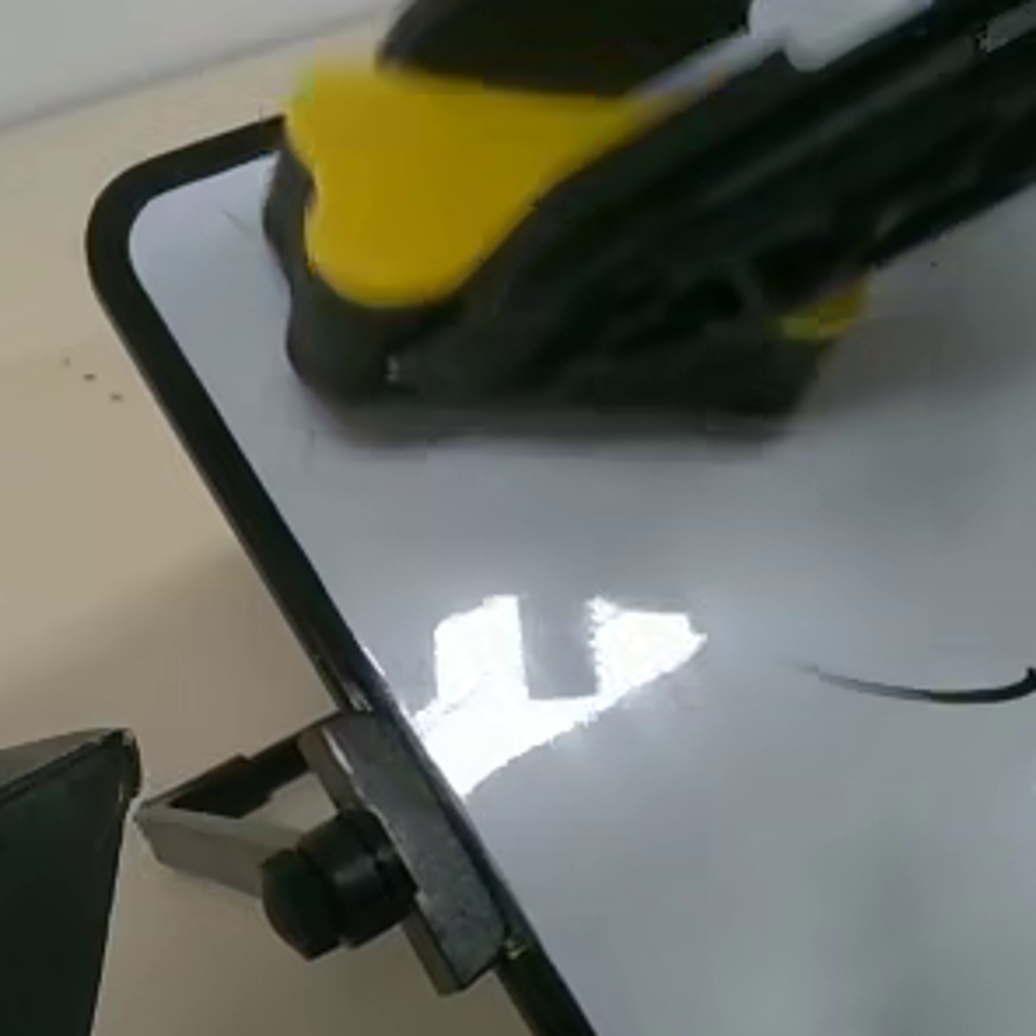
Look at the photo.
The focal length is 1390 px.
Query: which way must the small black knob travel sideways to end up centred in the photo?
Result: right
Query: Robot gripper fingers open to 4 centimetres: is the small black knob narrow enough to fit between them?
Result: yep
